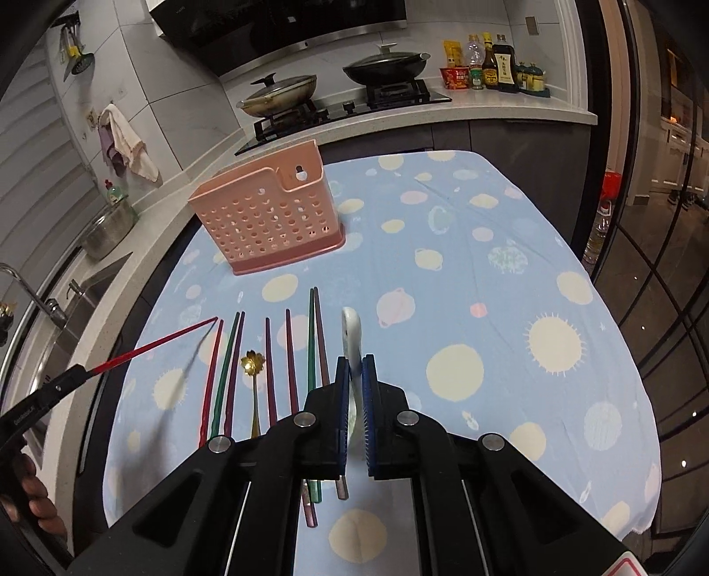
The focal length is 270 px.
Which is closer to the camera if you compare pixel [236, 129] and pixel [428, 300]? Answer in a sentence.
That's pixel [428, 300].

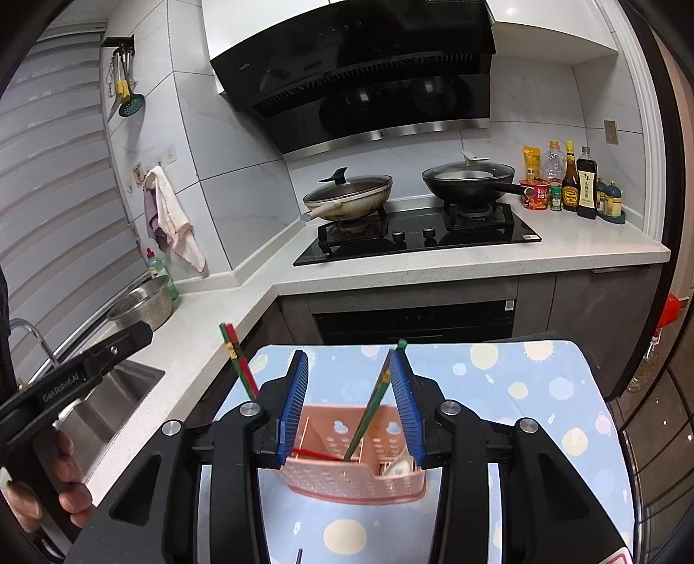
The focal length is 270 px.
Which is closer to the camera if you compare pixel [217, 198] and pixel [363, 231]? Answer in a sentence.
That's pixel [217, 198].

